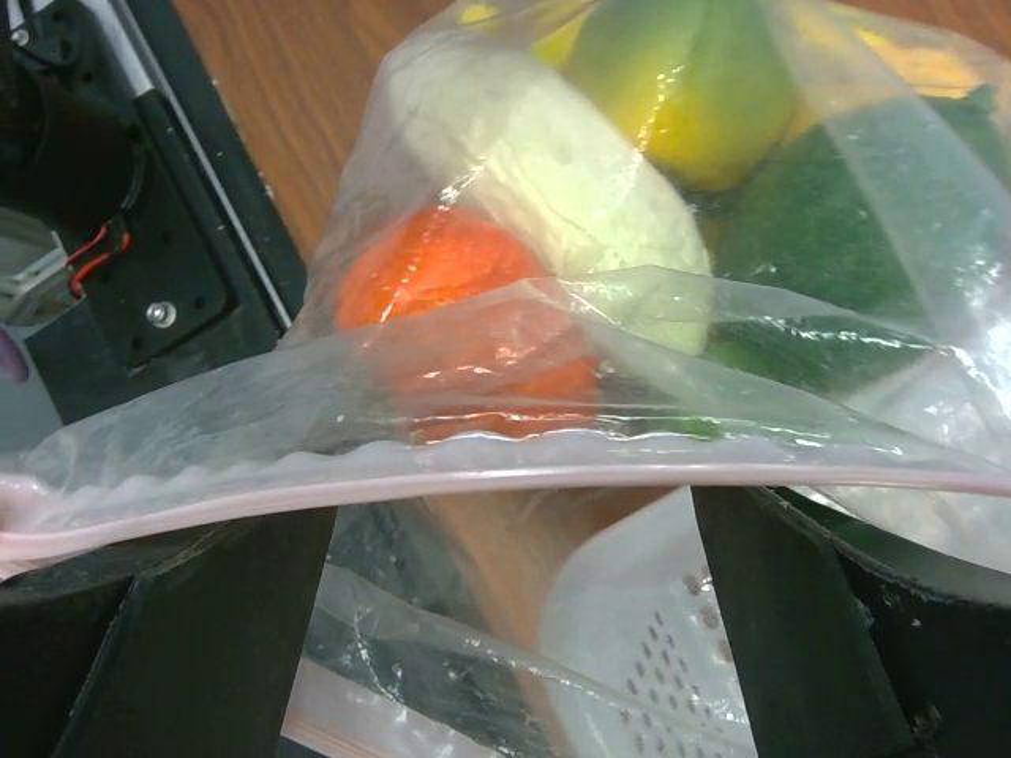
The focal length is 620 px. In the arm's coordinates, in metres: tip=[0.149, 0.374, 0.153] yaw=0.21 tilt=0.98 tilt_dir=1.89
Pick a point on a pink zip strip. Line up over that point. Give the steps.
Pink zip strip: pixel (474, 474)
Spot straight below the gripper: (512, 463)
Gap right in the picture ~ 0.002 m
Gap up in the picture ~ 0.000 m
Picture right, in the arm's axes = (cos(yaw), sin(yaw)) = (cos(0.21), sin(0.21)) = (0.978, 0.208)
Picture up, in the arm's axes = (-sin(yaw), cos(yaw)) = (-0.208, 0.978)
Move = gap right * picture right + gap up * picture up = 0.002 * (0.978, 0.208) + 0.000 * (-0.208, 0.978) = (0.002, 0.000) m
New position = tip + move = (0.149, 0.374) + (0.002, 0.000) = (0.151, 0.374) m
Distance to move = sqrt(0.002**2 + 0.000**2) = 0.002 m
Lined up to begin with (within 0.02 m)? 0.002 < 0.02, so yes
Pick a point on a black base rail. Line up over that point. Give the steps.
Black base rail: pixel (174, 253)
Spot straight below the gripper: (512, 463)
Gap right in the picture ~ -0.198 m
Gap up in the picture ~ 0.103 m
Picture right, in the arm's axes = (cos(yaw), sin(yaw)) = (cos(0.21), sin(0.21)) = (0.978, 0.208)
Picture up, in the arm's axes = (-sin(yaw), cos(yaw)) = (-0.208, 0.978)
Move = gap right * picture right + gap up * picture up = -0.198 * (0.978, 0.208) + 0.103 * (-0.208, 0.978) = (-0.215, 0.060) m
New position = tip + move = (0.149, 0.374) + (-0.215, 0.060) = (-0.066, 0.434) m
Distance to move = sqrt((-0.215)**2 + 0.060**2) = 0.223 m
Lined up to begin with (within 0.02 m)? 0.223 >= 0.02, so no
